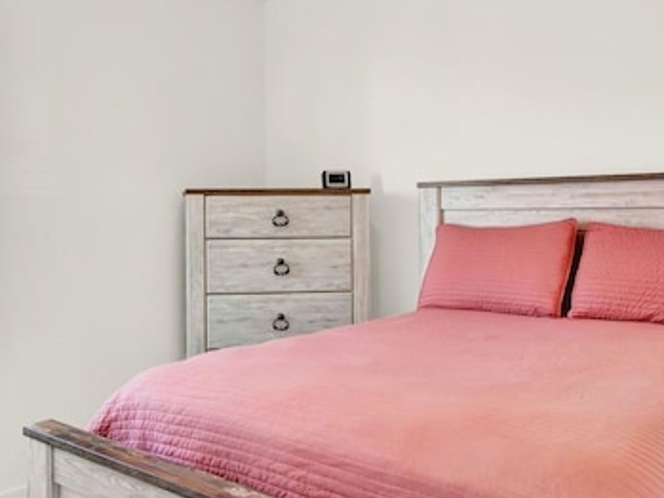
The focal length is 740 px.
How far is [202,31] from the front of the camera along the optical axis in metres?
3.64

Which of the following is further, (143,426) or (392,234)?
(392,234)

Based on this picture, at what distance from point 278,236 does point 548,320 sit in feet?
4.09

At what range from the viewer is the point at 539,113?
10.3 feet

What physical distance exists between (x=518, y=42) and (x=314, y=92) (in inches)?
42.9

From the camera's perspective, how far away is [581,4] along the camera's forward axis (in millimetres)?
3004

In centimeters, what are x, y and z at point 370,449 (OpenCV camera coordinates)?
(6, 35, 134)

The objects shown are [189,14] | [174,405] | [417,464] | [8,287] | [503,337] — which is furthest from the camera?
[189,14]

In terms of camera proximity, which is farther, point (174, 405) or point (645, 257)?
point (645, 257)

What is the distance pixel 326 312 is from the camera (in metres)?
3.35

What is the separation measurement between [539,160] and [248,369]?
1.82m

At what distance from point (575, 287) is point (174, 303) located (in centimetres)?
181

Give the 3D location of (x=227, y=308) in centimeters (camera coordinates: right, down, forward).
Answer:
(-47, 27, 329)

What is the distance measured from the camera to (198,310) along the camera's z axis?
129 inches

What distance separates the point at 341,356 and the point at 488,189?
1.44 m

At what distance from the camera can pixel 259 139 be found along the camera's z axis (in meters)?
4.00

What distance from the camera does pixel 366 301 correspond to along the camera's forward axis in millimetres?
3383

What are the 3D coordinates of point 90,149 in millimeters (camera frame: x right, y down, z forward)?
(-1053, -435, 3118)

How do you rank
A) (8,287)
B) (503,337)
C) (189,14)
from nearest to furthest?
(503,337) → (8,287) → (189,14)

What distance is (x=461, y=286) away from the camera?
289 centimetres

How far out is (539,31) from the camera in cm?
311

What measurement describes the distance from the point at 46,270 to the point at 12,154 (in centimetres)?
49

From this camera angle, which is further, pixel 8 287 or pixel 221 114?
pixel 221 114
